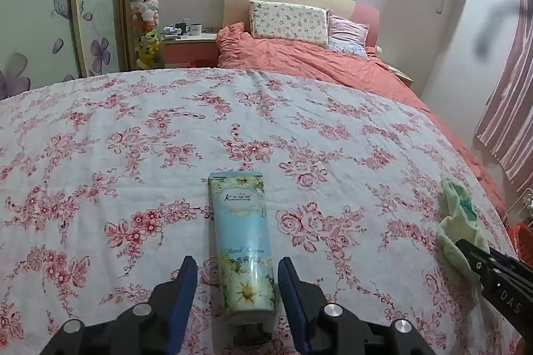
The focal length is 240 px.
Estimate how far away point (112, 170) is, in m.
0.167
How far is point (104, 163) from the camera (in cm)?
17.1
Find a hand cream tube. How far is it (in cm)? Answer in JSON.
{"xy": [244, 246], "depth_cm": 12.1}
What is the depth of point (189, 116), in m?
0.221
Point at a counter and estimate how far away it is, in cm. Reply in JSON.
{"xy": [82, 187], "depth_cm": 15.4}
